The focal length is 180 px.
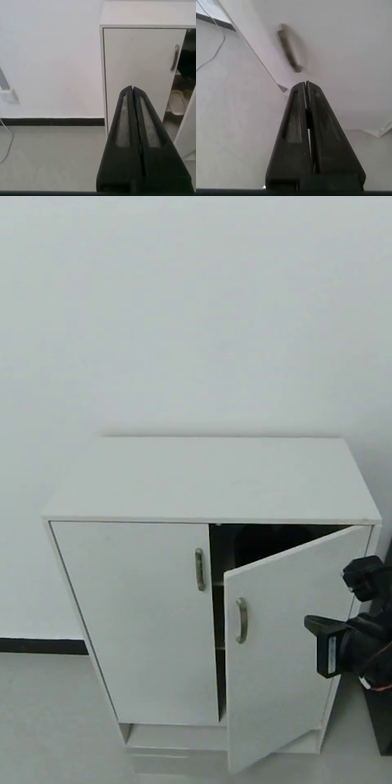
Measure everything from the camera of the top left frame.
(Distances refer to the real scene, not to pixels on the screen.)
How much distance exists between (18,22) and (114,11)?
1.347 ft

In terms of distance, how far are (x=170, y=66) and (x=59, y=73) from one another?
53.5cm

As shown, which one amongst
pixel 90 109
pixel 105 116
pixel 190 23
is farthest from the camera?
pixel 90 109

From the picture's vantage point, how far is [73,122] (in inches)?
43.13

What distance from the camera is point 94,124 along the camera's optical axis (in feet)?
3.618

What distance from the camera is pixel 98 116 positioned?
106.4 centimetres

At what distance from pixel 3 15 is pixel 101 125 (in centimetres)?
71.7

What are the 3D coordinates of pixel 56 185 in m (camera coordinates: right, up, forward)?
(-0.193, -0.416, 0.861)

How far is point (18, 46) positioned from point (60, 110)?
1.303 feet

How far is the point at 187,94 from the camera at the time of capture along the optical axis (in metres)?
0.767

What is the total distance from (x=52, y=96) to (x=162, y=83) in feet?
2.017

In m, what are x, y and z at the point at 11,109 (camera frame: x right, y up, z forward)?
(-0.485, -0.064, 1.067)

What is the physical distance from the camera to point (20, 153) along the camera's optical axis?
1008mm

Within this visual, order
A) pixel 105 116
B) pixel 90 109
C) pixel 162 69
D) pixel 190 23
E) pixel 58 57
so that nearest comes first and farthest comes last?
pixel 190 23
pixel 162 69
pixel 105 116
pixel 58 57
pixel 90 109

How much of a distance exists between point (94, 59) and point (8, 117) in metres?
0.658

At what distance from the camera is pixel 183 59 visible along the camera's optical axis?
2.122 feet

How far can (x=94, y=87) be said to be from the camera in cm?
92.0

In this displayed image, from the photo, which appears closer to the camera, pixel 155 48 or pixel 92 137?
pixel 155 48

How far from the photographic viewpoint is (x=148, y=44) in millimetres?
481

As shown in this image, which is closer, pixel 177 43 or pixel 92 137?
pixel 177 43

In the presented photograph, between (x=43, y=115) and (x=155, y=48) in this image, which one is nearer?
(x=155, y=48)

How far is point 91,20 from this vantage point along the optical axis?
2.306 ft

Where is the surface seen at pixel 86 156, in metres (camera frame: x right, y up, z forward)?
(-0.061, -0.313, 0.962)
